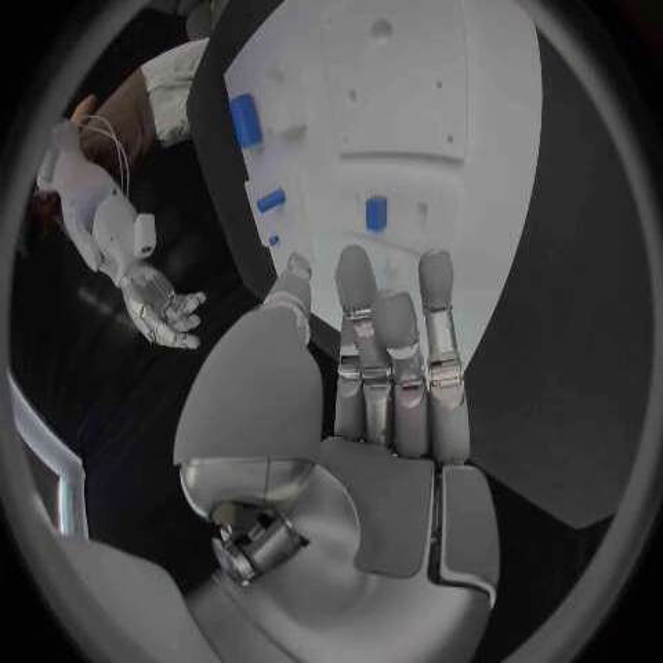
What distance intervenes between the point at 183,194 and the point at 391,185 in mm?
1075

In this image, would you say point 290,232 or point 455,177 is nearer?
point 455,177

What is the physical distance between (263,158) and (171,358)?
1.161 m

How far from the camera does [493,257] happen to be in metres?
0.111

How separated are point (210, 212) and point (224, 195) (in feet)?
2.348

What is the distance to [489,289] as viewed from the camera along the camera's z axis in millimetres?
125

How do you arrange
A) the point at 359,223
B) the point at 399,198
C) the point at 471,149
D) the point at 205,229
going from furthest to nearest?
the point at 205,229, the point at 359,223, the point at 399,198, the point at 471,149

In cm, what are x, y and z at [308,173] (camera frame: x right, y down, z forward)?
(-3.1, -14.6, 18.7)

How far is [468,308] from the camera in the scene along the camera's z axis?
148mm

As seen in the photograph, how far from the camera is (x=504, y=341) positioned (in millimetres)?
137

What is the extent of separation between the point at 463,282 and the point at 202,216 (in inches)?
47.76

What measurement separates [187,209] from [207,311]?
0.560m

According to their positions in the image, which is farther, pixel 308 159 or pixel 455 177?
pixel 308 159

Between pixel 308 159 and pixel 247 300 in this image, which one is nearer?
pixel 308 159

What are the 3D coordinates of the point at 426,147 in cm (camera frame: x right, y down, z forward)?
(6.3, -10.2, 9.8)

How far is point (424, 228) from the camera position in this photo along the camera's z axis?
133 mm

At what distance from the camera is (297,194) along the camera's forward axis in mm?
204

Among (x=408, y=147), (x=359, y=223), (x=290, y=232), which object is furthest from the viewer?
(x=290, y=232)

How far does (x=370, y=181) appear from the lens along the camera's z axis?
0.141m

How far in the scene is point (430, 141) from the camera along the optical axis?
0.094m

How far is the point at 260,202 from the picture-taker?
19.9 centimetres

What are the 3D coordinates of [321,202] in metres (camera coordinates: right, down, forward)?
(-0.017, -0.121, 0.200)

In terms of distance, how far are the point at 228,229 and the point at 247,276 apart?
141 mm
